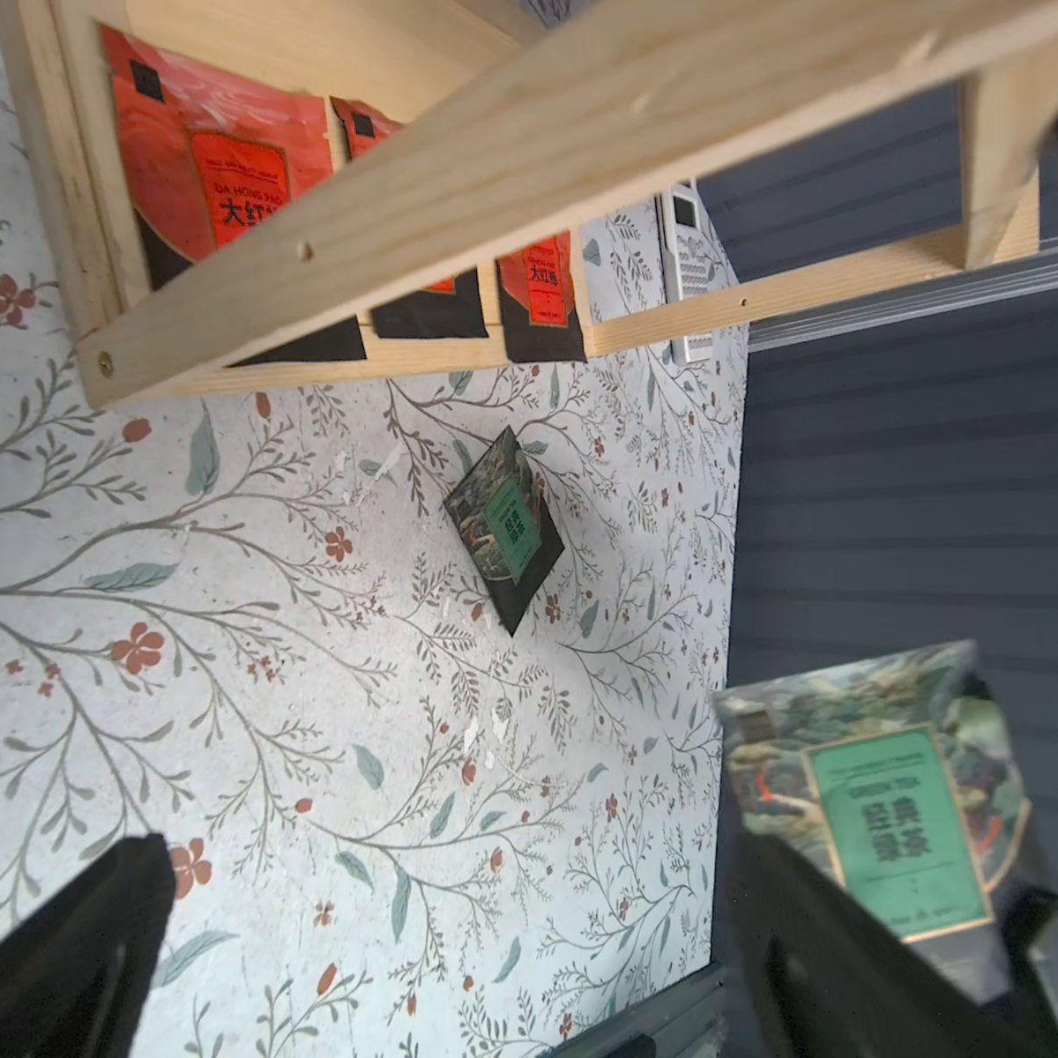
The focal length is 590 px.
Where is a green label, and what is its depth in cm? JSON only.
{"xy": [892, 813], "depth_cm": 16.6}
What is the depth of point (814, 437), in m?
0.729
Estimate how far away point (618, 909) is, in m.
0.444
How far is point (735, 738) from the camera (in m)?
0.176
